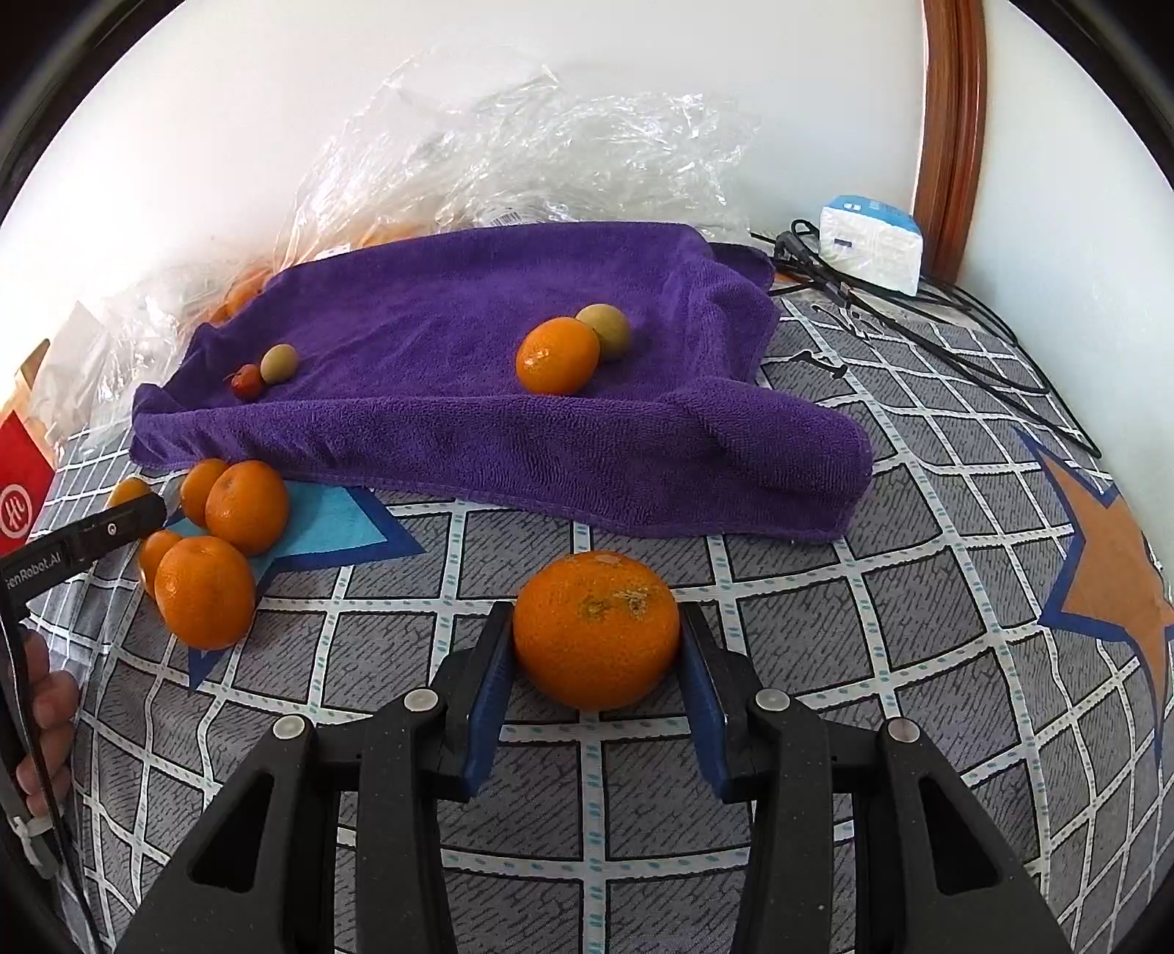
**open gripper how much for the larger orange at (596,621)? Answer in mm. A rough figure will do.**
39 mm

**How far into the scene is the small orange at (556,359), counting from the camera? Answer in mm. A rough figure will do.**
169 mm

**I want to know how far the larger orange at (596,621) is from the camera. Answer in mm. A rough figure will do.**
98 mm

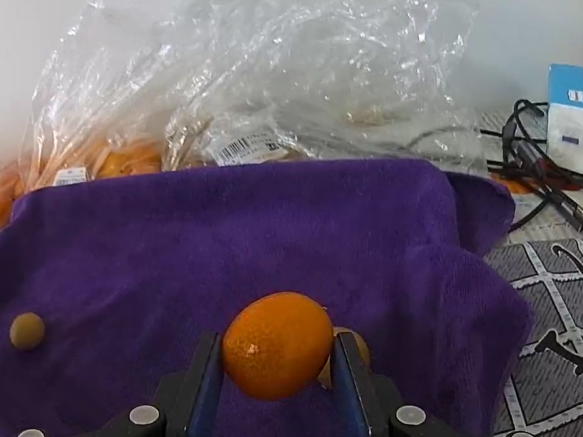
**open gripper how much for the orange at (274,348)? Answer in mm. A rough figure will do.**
34 mm

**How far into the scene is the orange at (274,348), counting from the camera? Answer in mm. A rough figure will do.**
103 mm

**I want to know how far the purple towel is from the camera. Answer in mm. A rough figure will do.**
248 mm

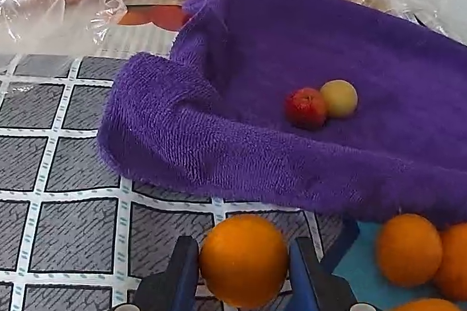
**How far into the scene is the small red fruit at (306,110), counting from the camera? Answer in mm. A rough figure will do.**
187 mm

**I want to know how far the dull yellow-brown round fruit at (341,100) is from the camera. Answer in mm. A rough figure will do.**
197 mm

